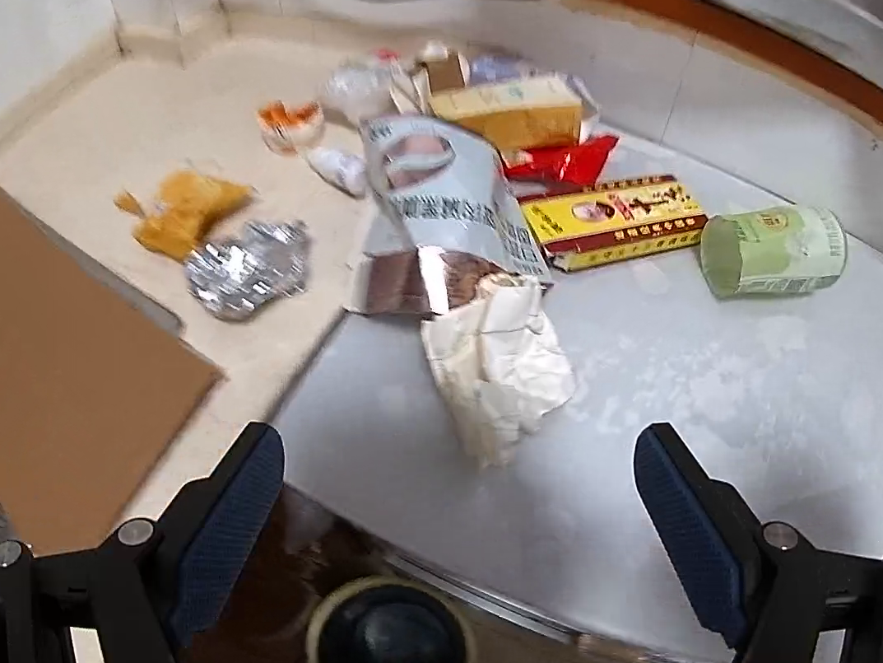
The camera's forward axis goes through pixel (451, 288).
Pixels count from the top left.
What is the 3D position of the green pack relative to the camera, given as x, y, z in metres with axes x right, y up, z backward? (0.199, 0.024, -0.267)
